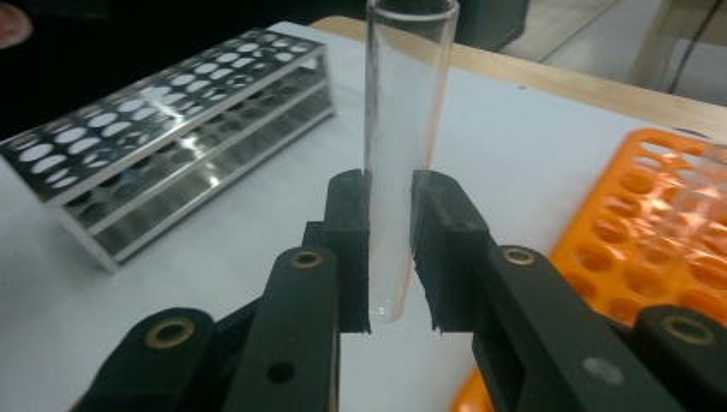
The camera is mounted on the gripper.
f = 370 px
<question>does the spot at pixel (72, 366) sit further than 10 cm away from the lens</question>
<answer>Yes.</answer>
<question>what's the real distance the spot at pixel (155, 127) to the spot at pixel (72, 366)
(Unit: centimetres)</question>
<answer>15.8 cm.</answer>
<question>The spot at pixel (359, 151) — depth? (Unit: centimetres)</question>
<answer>34.0 cm.</answer>
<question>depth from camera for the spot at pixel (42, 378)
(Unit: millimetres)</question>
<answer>216 mm.</answer>
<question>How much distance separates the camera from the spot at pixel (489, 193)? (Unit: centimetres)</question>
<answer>28.9 cm.</answer>
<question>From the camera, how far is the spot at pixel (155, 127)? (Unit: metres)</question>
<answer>0.261 m.</answer>
